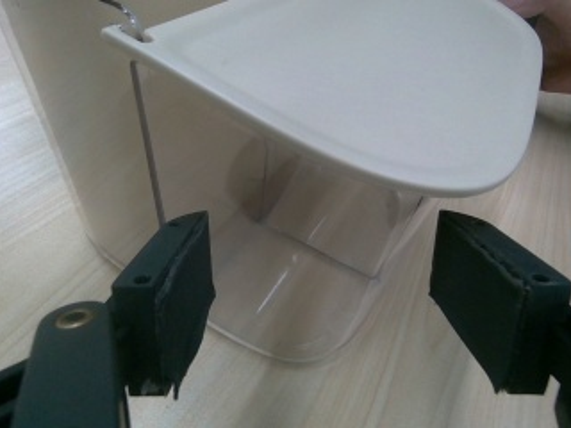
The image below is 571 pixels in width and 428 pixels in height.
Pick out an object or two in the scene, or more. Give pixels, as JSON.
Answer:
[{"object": "thin metal wire", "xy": [131, 20]}, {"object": "hinged lid", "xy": [345, 91]}]

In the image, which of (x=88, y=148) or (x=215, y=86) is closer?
(x=215, y=86)

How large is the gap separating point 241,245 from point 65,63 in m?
0.12

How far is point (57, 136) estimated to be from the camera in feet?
0.45

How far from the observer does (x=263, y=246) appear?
0.20 metres

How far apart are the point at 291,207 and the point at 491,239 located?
0.15m

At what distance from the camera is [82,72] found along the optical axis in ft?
0.34

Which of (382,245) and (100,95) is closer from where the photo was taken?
(100,95)

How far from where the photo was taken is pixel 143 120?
0.344 feet

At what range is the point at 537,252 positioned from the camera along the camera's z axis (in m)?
0.23

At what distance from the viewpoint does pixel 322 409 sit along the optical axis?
0.500ft

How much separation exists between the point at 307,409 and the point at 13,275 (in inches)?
5.62

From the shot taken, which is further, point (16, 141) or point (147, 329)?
point (16, 141)

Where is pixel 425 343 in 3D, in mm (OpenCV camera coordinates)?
(65, 60, 179)

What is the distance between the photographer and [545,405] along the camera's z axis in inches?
6.53

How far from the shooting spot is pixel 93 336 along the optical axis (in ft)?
0.20

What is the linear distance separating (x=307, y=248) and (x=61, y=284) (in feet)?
0.39

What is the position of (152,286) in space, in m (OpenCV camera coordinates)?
(-0.023, 0.013, 0.067)
